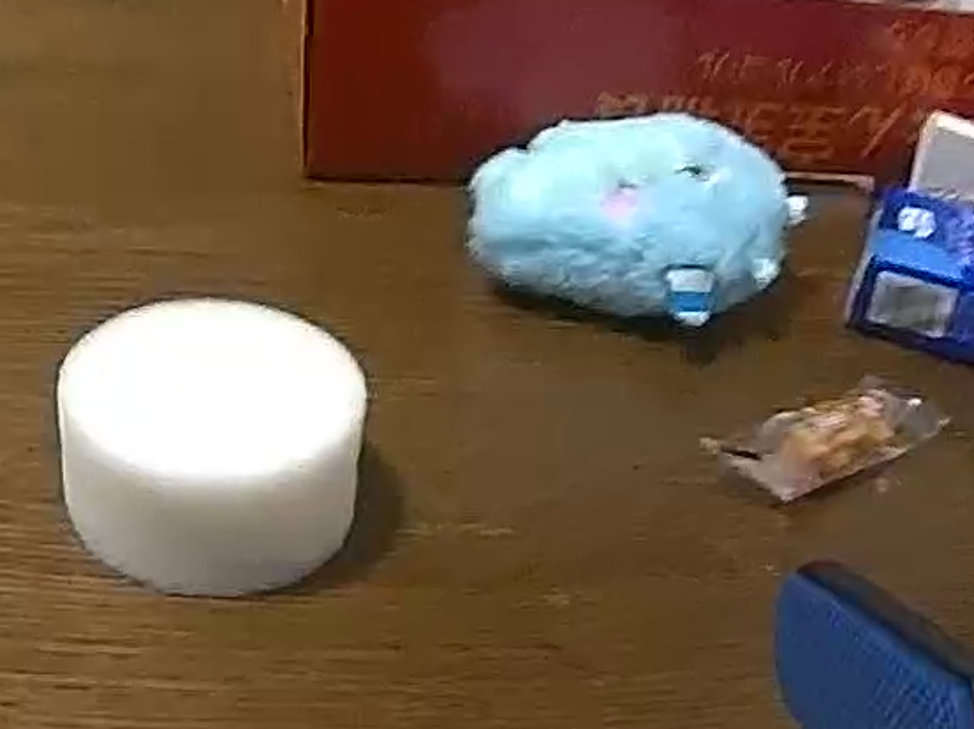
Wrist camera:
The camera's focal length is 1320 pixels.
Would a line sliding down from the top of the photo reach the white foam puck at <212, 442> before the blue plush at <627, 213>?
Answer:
no
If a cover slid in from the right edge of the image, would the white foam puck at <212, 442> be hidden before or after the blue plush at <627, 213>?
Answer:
after
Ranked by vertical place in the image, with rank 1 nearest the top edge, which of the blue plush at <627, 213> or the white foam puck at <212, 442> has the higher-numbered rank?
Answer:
the white foam puck
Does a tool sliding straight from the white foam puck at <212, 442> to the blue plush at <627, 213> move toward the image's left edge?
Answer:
no
